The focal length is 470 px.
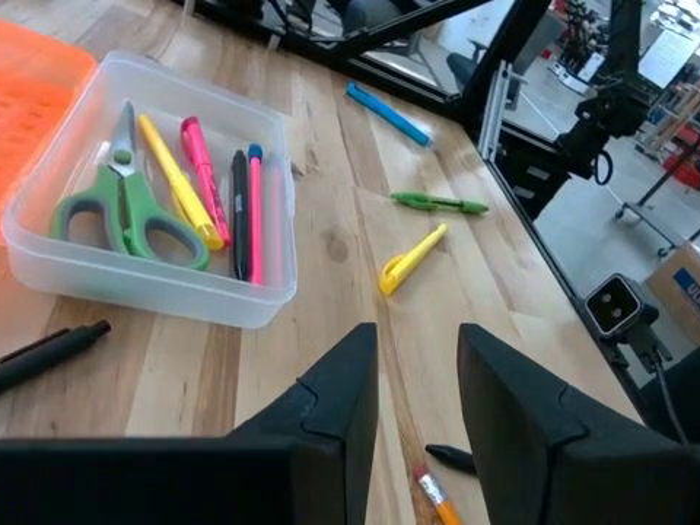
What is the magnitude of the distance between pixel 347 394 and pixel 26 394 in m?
0.181

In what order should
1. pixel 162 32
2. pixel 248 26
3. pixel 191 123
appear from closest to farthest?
pixel 191 123
pixel 162 32
pixel 248 26

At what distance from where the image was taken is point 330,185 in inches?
16.65

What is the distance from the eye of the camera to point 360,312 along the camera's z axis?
1.029 ft

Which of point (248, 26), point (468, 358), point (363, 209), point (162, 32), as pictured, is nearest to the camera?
point (468, 358)

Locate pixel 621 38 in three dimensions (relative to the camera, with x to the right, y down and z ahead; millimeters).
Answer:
(433, -356, 720)

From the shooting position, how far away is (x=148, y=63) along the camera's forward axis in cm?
36.3

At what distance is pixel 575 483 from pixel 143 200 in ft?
0.918

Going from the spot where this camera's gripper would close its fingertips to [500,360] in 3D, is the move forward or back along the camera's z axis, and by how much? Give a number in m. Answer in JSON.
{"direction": "back", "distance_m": 0.026}

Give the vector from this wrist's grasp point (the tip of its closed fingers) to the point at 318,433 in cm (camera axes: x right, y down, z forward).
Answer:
(-2.1, 0.2, -4.9)

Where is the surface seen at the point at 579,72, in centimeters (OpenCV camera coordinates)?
(203.2, -168.3, 403.3)

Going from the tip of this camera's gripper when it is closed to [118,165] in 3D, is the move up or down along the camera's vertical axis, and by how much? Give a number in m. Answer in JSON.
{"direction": "up", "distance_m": 0.081}

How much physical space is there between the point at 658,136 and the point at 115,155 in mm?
4891

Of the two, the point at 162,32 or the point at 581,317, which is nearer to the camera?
the point at 581,317

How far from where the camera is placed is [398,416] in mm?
262

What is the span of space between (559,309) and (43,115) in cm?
43.8

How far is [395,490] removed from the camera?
227 millimetres

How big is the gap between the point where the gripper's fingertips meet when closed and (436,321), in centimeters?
23.7

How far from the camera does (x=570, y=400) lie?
6.6 centimetres

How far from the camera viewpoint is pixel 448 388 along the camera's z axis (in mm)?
295

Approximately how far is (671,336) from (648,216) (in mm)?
1312

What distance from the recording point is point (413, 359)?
0.302 m

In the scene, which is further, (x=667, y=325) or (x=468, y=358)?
(x=667, y=325)

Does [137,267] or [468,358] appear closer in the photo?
[468,358]

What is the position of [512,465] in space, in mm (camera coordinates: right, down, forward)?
(25, 32, 72)

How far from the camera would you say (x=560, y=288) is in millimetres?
467

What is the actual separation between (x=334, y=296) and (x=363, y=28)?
502mm
